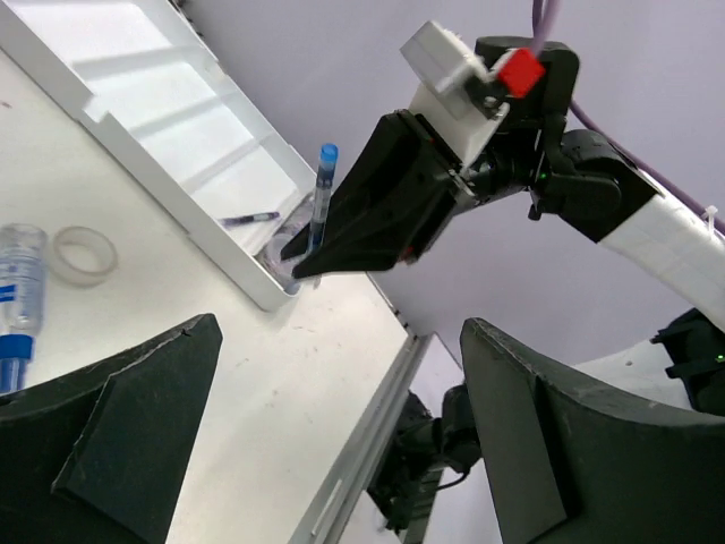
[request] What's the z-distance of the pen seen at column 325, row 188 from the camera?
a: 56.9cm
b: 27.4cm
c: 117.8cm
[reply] b
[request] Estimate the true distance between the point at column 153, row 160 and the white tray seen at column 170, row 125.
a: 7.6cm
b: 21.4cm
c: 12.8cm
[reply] c
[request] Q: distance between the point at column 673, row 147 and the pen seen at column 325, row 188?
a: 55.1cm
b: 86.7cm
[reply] a
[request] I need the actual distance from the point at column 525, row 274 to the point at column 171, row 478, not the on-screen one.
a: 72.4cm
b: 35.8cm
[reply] a
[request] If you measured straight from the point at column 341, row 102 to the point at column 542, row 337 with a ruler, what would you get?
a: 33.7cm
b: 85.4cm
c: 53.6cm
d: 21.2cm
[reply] c
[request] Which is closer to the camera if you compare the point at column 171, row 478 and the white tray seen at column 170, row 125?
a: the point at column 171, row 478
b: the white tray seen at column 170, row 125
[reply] a
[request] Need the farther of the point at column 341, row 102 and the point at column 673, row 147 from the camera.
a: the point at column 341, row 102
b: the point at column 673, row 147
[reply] a
